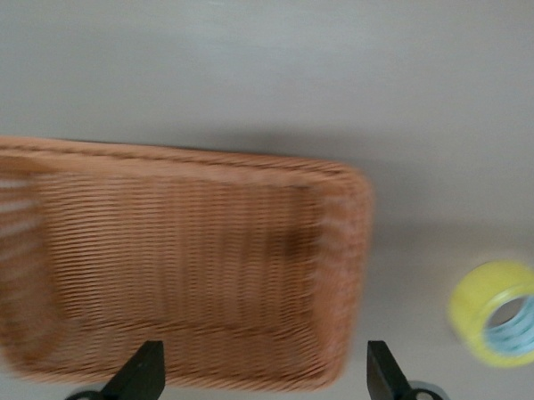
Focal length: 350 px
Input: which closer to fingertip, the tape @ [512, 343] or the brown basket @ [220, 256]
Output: Between the tape and the brown basket, the end effector is closest to the brown basket.
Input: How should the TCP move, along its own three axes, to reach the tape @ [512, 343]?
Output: In the gripper frame, the offset from the fingertips to the tape @ [512, 343] is 266 mm right, 101 mm down and 220 mm forward.
